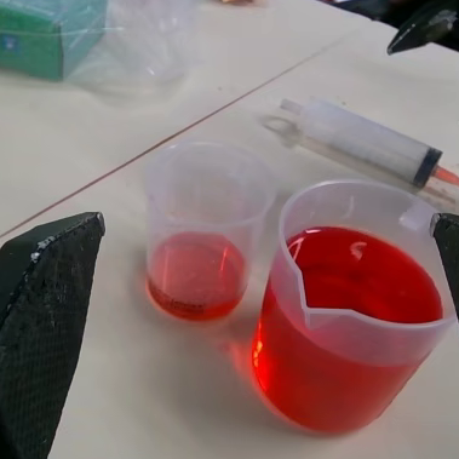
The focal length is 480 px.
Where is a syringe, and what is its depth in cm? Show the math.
Position in the image: (323, 122)
Edge pixels: (369, 163), (385, 126)
Apparent span = √((385 − 369)² + (163 − 126)²) = 40 px
True span ≈ 3.6 cm
Depth = focal length × true span / apparent span = 480 × 3.6 / 40 = 43.2 cm
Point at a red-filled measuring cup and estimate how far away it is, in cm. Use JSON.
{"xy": [323, 353], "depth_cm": 20.0}
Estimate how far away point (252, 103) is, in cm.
49.1
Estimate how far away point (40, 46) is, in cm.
44.8
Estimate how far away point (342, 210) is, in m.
0.253
